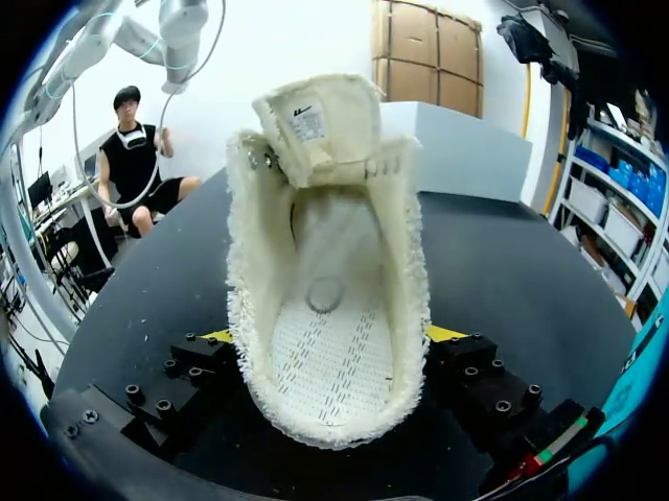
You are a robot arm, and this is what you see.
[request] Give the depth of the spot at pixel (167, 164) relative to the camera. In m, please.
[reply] 1.368
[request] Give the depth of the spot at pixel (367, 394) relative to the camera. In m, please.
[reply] 0.065
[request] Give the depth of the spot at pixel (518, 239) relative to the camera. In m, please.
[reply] 0.221
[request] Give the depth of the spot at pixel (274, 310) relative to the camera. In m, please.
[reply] 0.099
